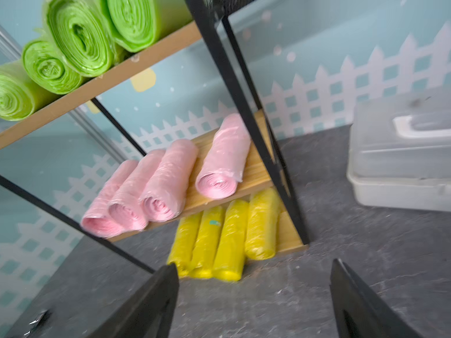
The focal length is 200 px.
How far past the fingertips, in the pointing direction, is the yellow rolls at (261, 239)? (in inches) ~8 inches.
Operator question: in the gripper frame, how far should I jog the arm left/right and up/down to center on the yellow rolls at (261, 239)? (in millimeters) Right 15 millimeters / down 171 millimeters.
